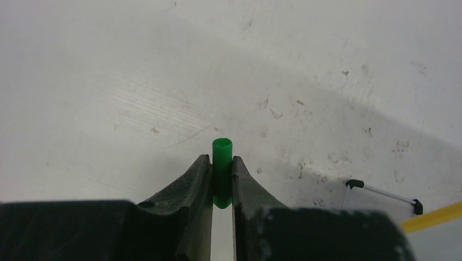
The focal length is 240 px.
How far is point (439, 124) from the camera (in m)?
0.400
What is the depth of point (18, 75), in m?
0.234
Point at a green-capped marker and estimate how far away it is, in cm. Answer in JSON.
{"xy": [222, 145], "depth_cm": 12.2}
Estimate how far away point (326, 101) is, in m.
0.336
